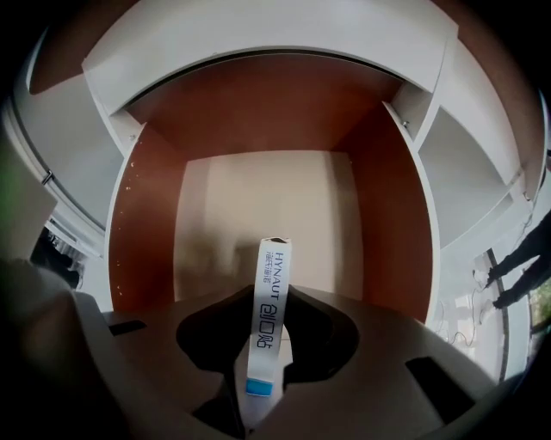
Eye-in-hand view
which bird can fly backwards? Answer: the hummingbird
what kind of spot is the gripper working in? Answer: It's at an open, empty compartment with reddish-brown sides and white edges, like part of a cabinet or drawer unit.
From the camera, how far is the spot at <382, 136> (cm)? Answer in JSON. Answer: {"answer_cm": 9.6}
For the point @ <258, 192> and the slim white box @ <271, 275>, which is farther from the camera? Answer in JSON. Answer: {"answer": "point @ <258, 192>"}
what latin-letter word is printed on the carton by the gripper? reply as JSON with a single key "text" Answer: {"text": "HYNAUT"}
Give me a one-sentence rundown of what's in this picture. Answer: A wide-angle wrist view shows black gripper fingers at a slim white carton with printed text, in front of an empty brown-sided compartment, with a person's dark-clothed legs off to the right.
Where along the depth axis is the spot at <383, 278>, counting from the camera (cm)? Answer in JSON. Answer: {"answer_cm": 10.6}
